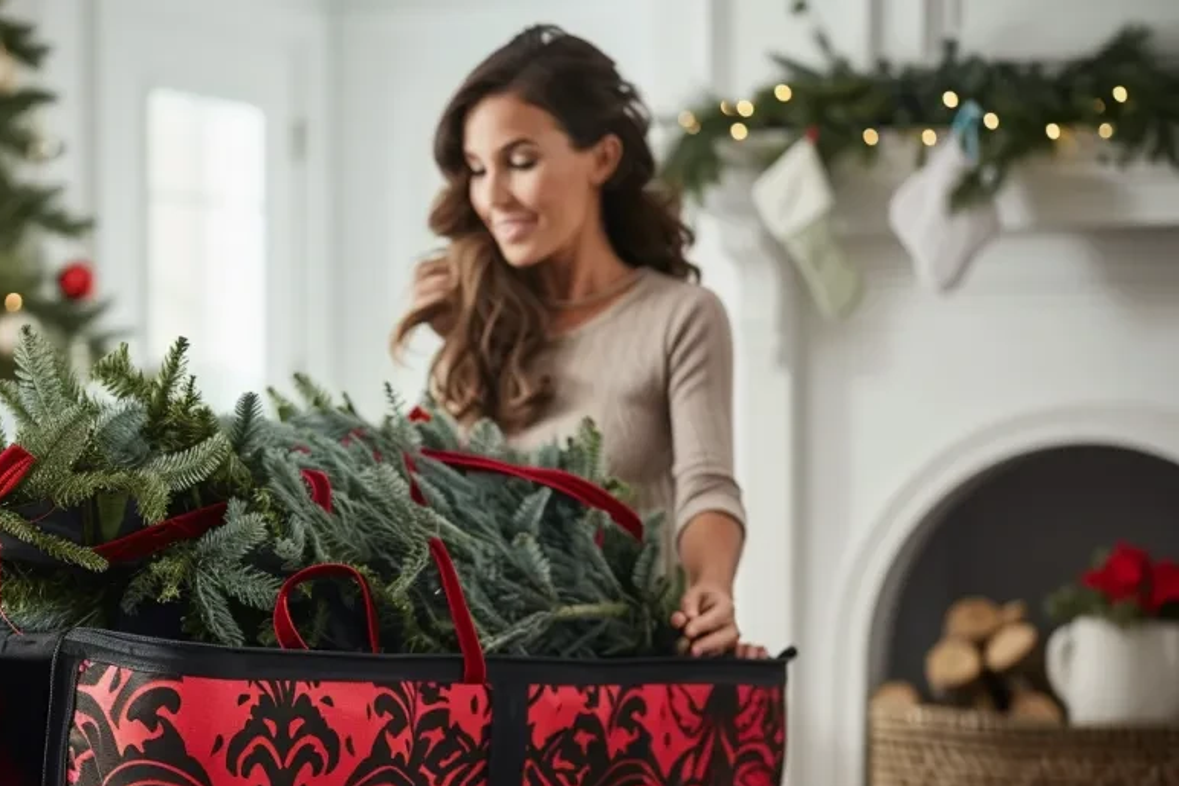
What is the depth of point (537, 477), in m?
1.634
